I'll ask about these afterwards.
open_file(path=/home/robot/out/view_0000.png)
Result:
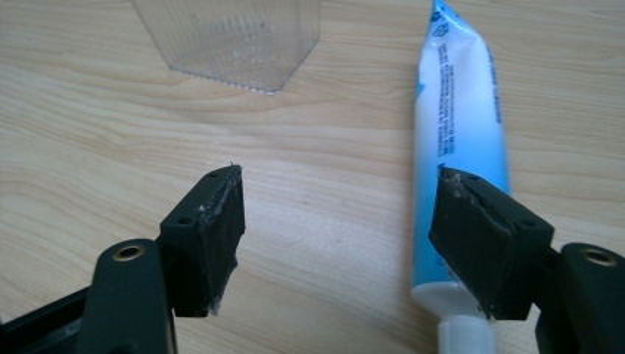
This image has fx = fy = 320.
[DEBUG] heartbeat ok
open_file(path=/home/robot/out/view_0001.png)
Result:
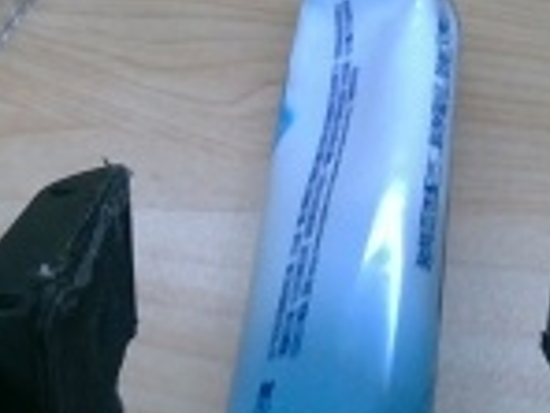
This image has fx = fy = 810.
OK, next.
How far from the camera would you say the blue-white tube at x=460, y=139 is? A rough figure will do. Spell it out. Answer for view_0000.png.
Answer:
six inches
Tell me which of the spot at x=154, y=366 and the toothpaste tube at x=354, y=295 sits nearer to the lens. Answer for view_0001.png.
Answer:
the toothpaste tube at x=354, y=295
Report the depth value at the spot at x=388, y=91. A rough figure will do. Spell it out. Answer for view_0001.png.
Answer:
six inches
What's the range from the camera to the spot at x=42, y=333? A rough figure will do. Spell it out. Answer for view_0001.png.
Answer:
three inches
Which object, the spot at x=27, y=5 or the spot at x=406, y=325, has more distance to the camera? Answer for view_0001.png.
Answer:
the spot at x=27, y=5
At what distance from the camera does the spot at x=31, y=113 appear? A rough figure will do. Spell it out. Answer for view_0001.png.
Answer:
eight inches
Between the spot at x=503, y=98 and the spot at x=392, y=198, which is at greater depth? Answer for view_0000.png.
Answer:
the spot at x=503, y=98
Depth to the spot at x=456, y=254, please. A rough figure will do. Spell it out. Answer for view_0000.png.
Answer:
three inches
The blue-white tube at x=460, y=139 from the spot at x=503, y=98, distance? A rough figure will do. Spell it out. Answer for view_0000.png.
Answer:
four inches
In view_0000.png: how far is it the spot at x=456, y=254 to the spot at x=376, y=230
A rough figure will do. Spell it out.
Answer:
three inches
